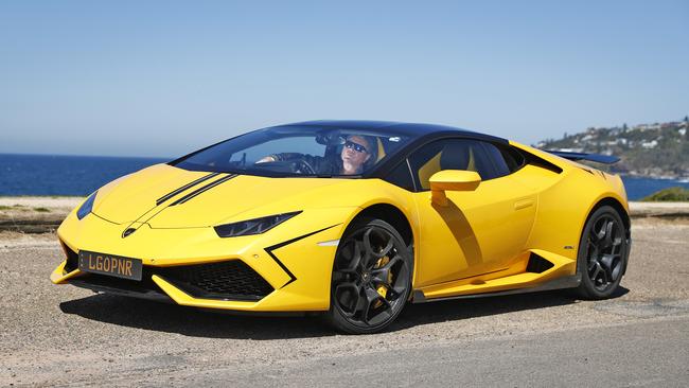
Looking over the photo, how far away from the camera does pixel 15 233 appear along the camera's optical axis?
29.8ft

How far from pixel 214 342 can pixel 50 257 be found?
3.54 m

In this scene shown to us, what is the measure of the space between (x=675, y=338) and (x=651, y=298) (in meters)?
2.01

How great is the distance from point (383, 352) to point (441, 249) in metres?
1.23

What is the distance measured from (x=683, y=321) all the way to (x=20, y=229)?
6.07m

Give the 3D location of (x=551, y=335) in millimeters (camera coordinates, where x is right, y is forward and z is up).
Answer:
(1276, 5824, -871)

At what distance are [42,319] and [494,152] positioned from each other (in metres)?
3.46

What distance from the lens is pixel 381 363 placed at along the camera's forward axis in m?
4.77

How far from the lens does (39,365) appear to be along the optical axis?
447 centimetres

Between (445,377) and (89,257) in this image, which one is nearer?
(445,377)

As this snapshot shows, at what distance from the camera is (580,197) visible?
7359 millimetres

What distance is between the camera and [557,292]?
787 cm

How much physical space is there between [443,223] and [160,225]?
1847 millimetres

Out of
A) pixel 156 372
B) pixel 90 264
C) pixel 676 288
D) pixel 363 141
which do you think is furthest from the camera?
pixel 676 288

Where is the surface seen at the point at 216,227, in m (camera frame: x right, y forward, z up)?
(-0.71, 5.23, -0.18)

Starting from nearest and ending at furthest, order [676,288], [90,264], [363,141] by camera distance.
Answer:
[90,264]
[363,141]
[676,288]

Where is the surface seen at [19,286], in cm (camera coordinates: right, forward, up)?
(-230, 669, -66)

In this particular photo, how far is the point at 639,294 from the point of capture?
8.01 meters

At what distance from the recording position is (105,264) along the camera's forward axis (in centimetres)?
525

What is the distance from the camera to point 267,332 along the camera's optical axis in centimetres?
553

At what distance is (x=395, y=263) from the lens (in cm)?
579

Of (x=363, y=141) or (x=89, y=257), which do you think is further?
(x=363, y=141)

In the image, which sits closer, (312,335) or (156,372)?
(156,372)
